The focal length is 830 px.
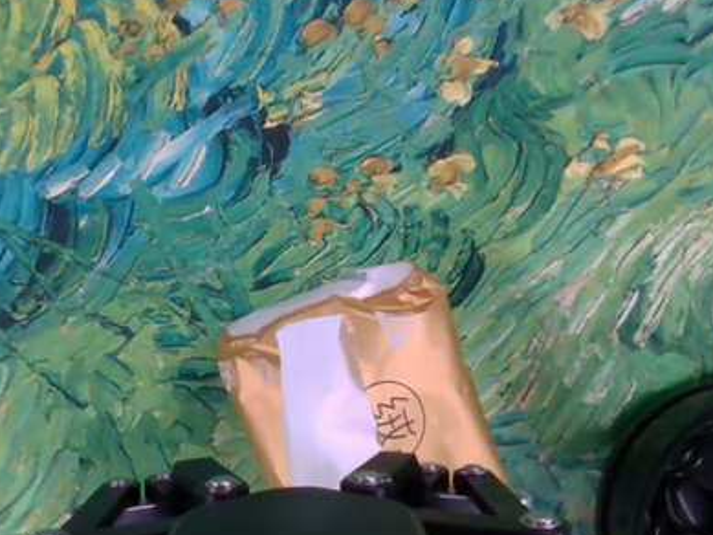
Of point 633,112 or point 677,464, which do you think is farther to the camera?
point 633,112

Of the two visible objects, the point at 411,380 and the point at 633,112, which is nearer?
the point at 411,380

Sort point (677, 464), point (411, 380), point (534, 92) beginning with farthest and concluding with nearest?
point (534, 92)
point (677, 464)
point (411, 380)

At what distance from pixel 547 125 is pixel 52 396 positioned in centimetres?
25.7

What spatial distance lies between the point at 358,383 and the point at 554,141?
15.3 centimetres

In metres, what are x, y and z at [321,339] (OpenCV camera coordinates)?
(-0.013, 0.026, 0.302)

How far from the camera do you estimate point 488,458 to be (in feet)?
1.089

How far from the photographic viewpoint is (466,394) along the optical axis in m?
0.333

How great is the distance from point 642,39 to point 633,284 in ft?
0.369

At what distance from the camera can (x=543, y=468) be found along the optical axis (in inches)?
15.21

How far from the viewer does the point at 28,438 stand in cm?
36.6

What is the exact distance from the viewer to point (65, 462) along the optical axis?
36.8cm

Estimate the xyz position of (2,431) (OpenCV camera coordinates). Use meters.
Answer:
(-0.159, 0.074, 0.365)

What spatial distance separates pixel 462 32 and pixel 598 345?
15.6cm

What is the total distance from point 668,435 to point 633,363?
0.043m

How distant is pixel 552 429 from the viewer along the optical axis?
1.268 ft

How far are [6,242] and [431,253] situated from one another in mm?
193

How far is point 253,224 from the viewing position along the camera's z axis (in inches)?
14.74

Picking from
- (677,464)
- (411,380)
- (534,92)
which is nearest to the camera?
(411,380)

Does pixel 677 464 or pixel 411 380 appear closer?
pixel 411 380

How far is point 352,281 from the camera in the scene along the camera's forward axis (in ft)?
1.115

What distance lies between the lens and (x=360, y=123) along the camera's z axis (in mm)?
378

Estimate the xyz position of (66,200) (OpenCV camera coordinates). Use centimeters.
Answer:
(-13.1, -3.0, 36.7)
